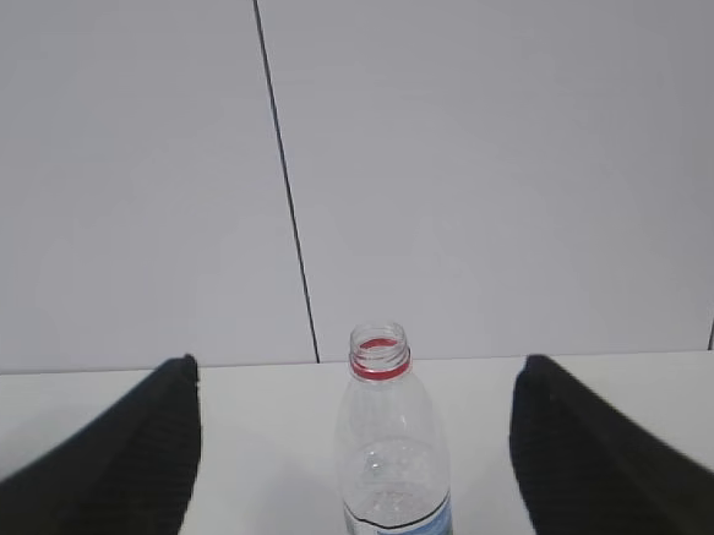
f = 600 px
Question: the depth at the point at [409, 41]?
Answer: 0.478 m.

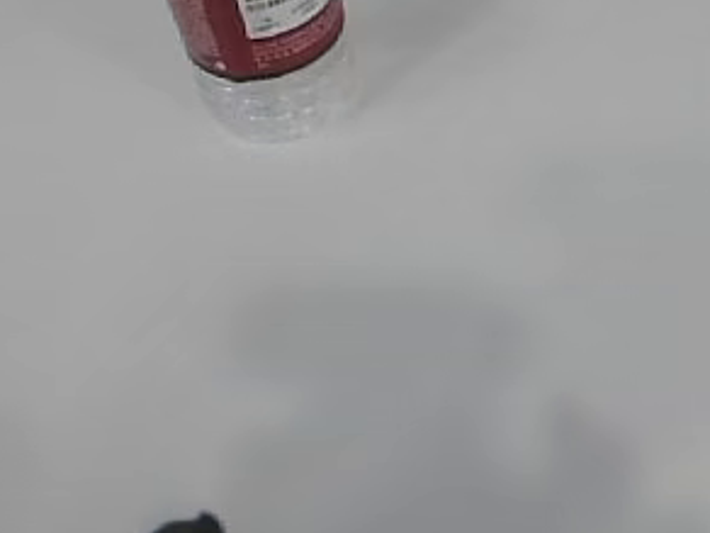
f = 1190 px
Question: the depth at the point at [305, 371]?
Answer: 0.407 m.

